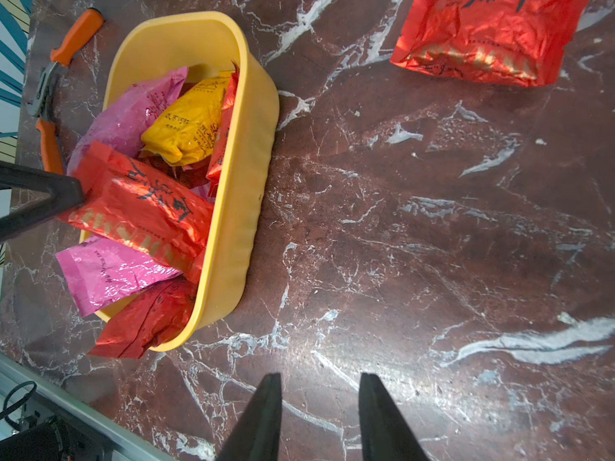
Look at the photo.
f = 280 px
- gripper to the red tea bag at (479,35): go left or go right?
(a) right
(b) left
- a
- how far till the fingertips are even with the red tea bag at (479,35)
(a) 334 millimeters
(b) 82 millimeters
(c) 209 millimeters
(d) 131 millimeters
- d
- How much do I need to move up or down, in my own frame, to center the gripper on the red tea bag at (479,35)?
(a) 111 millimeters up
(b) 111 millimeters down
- a
